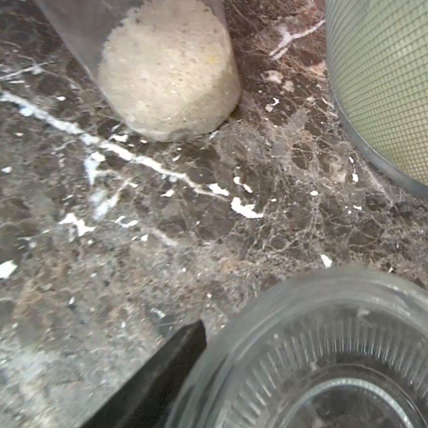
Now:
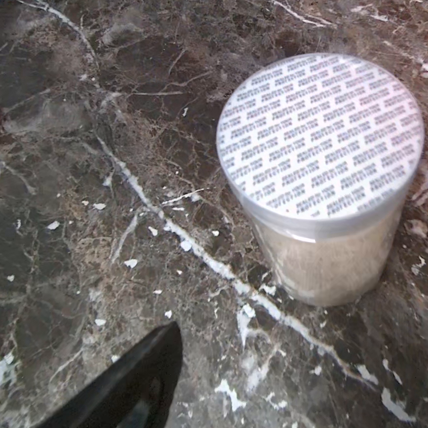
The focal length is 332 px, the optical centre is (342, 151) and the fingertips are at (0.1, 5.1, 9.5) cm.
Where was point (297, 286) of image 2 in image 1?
[143, 123]
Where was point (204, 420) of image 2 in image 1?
[48, 247]
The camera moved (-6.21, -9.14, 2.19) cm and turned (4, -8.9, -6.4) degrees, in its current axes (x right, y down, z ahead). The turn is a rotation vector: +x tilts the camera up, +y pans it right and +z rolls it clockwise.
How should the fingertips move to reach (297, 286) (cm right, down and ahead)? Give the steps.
Match in image 1: (143, 123)
Lens distortion: small
Without the rotation = (143, 123) rotated by (-4, 8.9, 6.4) degrees = (211, 130)
Disparity in y = 130 - 286 = -156 px
Pixels from centre = 130 - 151 = -21 px
Depth = (focal length * move down - pixels from centre * move ahead) / disparity = (332 * (-9.14) - (-21) * 2.19) / (-156) = (-3034.48 - (-45.99)) / (-156) = -2988.49 / (-156) = 19.2 cm
Right of the camera ≈ -2.6 cm
Down from the camera ≈ 7.2 cm
Offset = (right, down, depth) - fingertips = (-2.6, 7.2, 19.2) - (0.1, 5.1, 9.5) = (-2.7, 2.1, 9.7) cm
Is that point where the fingertips would close? no
